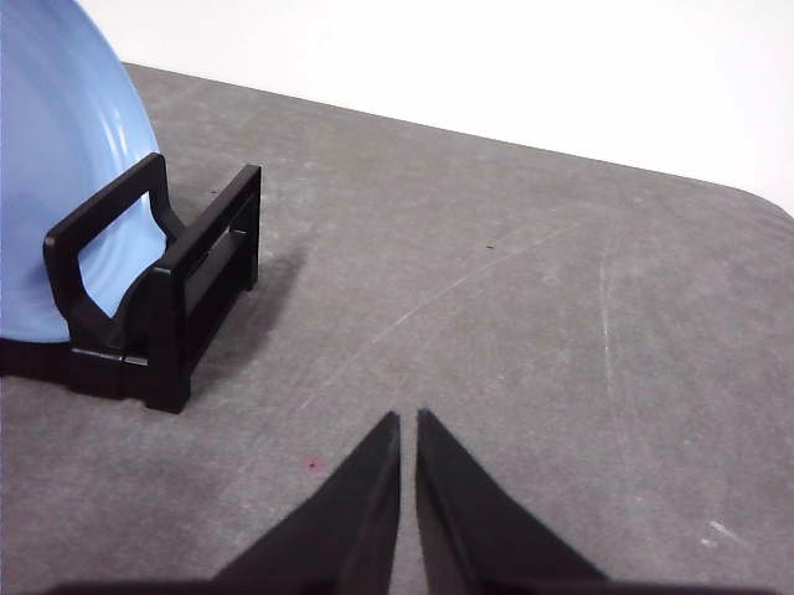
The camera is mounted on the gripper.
Compared with the jaws, the blue plate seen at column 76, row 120 is off to the left.
The remaining forward travel before the fingers are even with the blue plate is 230 millimetres.
In image space, the end effector points at the blue plate after moving up.
